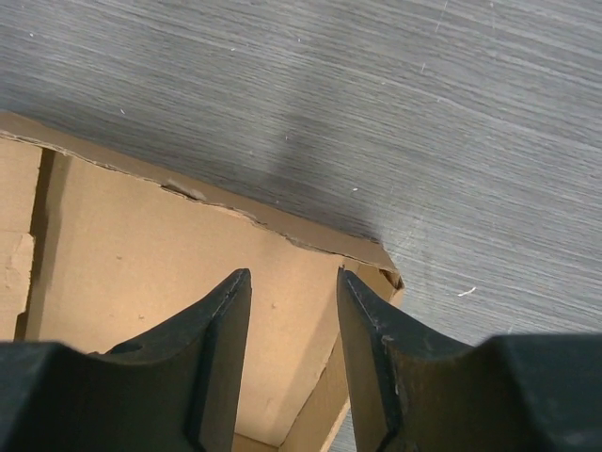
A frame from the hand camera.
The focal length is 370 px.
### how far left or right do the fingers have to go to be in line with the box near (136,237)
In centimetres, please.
Left by 10.6 centimetres

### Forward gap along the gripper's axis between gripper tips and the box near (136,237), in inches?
2.9 inches

